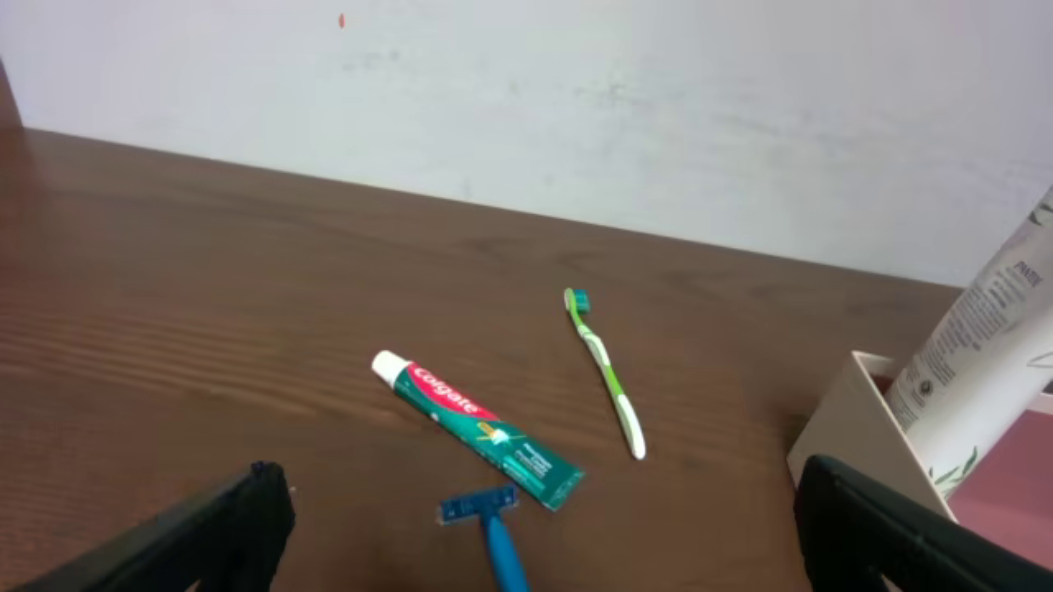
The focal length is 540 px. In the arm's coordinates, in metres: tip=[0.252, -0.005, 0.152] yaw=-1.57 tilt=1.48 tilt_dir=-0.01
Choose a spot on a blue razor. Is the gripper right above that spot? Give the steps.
Blue razor: pixel (481, 504)
Going straight down, the gripper lands: below the picture
Gap right in the picture ≈ 0.005 m
Gap up in the picture ≈ 0.118 m
Picture right, in the arm's axes = (cos(yaw), sin(yaw)) = (cos(-1.57), sin(-1.57)) = (0.001, -1.000)
Picture up, in the arm's axes = (-sin(yaw), cos(yaw)) = (1.000, 0.001)
Move = gap right * picture right + gap up * picture up = 0.005 * (0.001, -1.000) + 0.118 * (1.000, 0.001) = (0.118, -0.005) m
New position = tip + move = (0.252, -0.005) + (0.118, -0.005) = (0.370, -0.010) m
Distance to move = sqrt(0.118^2 + (-0.005)^2) = 0.118 m
Lined up (within 0.02 m)? 0.118 >= 0.02, so no
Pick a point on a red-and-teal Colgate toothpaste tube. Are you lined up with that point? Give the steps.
Red-and-teal Colgate toothpaste tube: pixel (547, 476)
Going straight down, the gripper lands: below the picture
Gap right in the picture ≈ 0.038 m
Gap up in the picture ≈ 0.134 m
Picture right, in the arm's axes = (cos(yaw), sin(yaw)) = (cos(-1.57), sin(-1.57)) = (0.001, -1.000)
Picture up, in the arm's axes = (-sin(yaw), cos(yaw)) = (1.000, 0.001)
Move = gap right * picture right + gap up * picture up = 0.038 * (0.001, -1.000) + 0.134 * (1.000, 0.001) = (0.134, -0.038) m
New position = tip + move = (0.252, -0.005) + (0.134, -0.038) = (0.386, -0.043) m
Distance to move = sqrt(0.134^2 + (-0.038)^2) = 0.139 m
Lined up (within 0.02 m)? 0.139 >= 0.02, so no
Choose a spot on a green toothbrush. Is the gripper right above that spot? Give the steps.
Green toothbrush: pixel (576, 298)
Going straight down, the gripper lands: below the picture
Gap right in the picture ≈ 0.066 m
Gap up in the picture ≈ 0.322 m
Picture right, in the arm's axes = (cos(yaw), sin(yaw)) = (cos(-1.57), sin(-1.57)) = (0.001, -1.000)
Picture up, in the arm's axes = (-sin(yaw), cos(yaw)) = (1.000, 0.001)
Move = gap right * picture right + gap up * picture up = 0.066 * (0.001, -1.000) + 0.322 * (1.000, 0.001) = (0.322, -0.066) m
New position = tip + move = (0.252, -0.005) + (0.322, -0.066) = (0.574, -0.071) m
Distance to move = sqrt(0.322^2 + (-0.066)^2) = 0.329 m
Lined up (within 0.02 m)? 0.329 >= 0.02, so no
